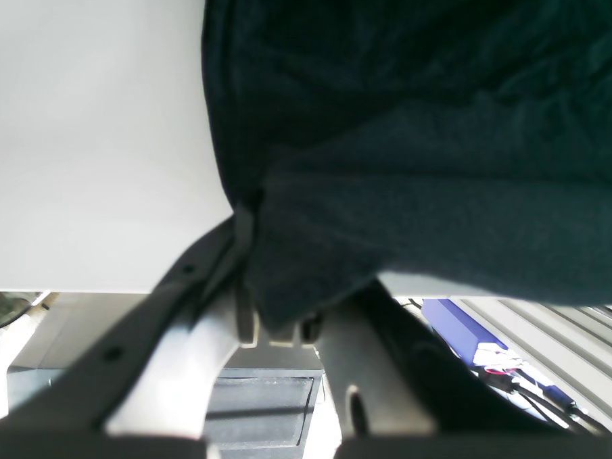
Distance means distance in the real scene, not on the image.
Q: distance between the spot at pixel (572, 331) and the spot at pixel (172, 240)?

The distance of the spot at pixel (572, 331) from the spot at pixel (172, 240) is about 388 millimetres.

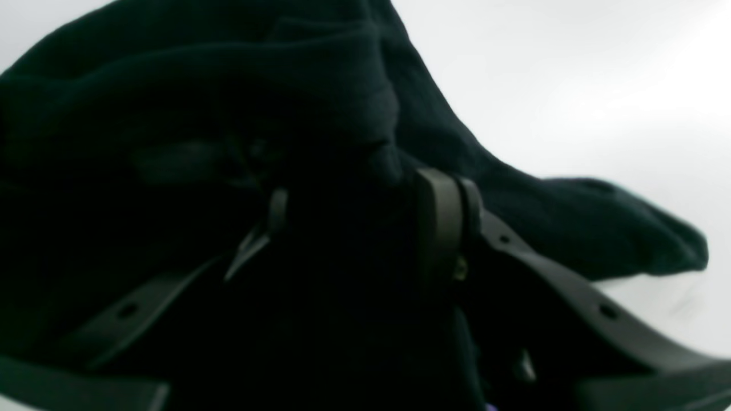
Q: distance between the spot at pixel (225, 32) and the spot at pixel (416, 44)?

The distance of the spot at pixel (225, 32) from the spot at pixel (416, 44) is about 72 millimetres.

